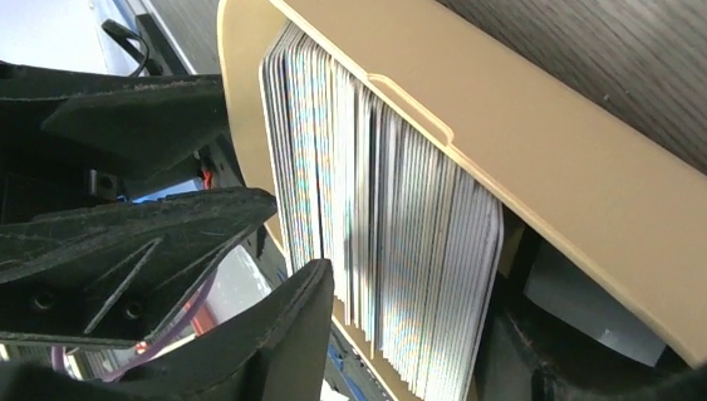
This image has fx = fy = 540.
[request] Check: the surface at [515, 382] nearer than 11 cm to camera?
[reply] Yes
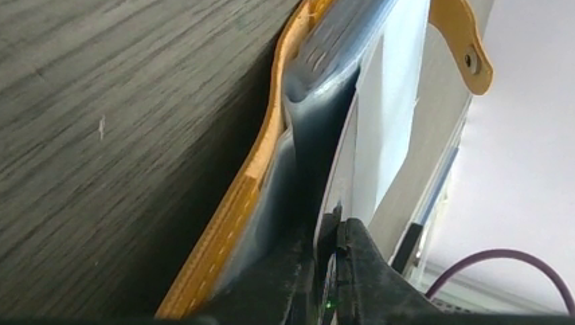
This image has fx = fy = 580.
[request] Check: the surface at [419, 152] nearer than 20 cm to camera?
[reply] No
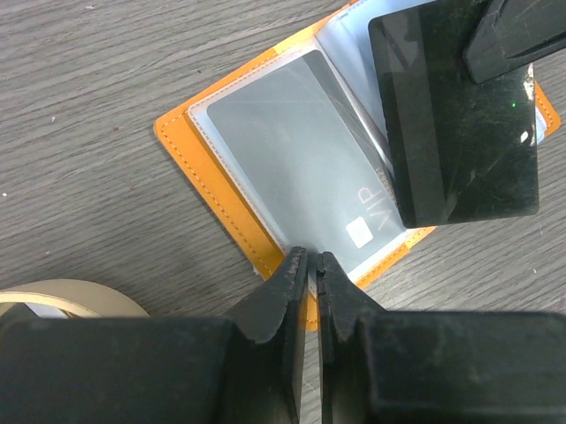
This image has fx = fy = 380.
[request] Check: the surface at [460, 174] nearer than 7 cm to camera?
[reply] No
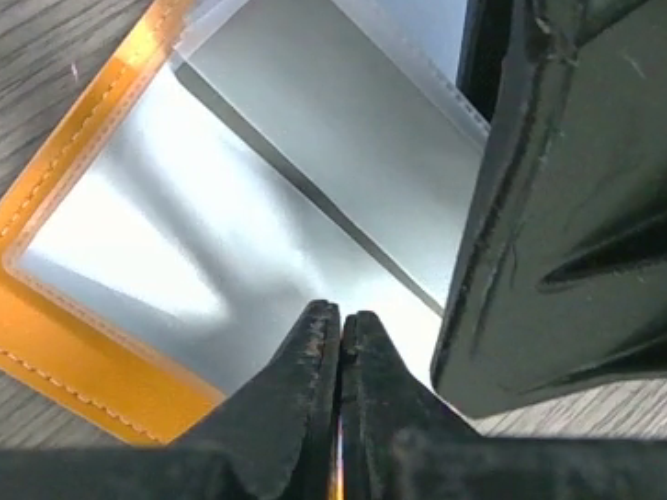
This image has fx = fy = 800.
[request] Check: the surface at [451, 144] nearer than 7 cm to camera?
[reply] No
